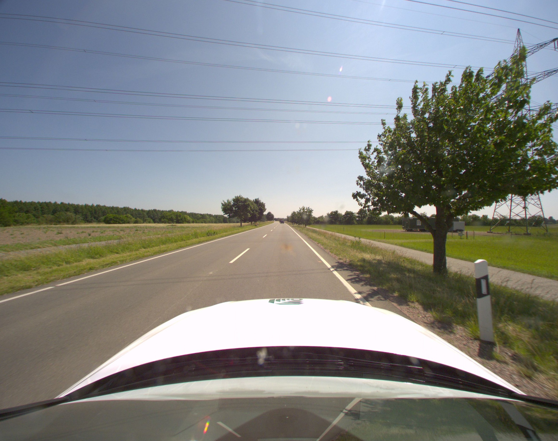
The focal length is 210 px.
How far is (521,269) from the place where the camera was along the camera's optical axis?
994 cm

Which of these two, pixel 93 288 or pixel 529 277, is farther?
pixel 529 277

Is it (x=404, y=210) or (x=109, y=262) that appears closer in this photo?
(x=404, y=210)

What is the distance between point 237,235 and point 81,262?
14.4 m

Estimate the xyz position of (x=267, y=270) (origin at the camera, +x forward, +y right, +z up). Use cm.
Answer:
(652, -50, -157)

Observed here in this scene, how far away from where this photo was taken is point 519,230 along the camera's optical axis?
147ft

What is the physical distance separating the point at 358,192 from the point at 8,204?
4377 inches

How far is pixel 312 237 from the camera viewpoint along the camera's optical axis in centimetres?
1847

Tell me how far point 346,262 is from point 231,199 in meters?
39.1

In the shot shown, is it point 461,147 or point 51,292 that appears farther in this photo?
point 461,147

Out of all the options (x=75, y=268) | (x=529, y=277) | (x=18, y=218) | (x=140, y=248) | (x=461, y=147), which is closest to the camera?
(x=461, y=147)

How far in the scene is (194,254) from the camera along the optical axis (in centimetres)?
981

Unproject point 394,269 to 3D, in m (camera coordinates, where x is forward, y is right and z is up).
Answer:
(6.40, 3.41, -1.52)

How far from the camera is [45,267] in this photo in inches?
272

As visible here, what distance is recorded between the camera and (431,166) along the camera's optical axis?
6873mm

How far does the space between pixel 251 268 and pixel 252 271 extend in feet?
1.18

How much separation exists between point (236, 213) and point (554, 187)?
41.6 m

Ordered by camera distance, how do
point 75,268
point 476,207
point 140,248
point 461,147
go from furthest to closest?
point 140,248, point 476,207, point 75,268, point 461,147

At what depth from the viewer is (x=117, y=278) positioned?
5809 millimetres

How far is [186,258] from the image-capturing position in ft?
29.0

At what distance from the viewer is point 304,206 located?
178 ft

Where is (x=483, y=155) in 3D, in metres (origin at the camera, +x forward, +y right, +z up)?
(5.48, 5.27, 1.65)

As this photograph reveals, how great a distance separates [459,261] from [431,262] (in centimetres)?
185
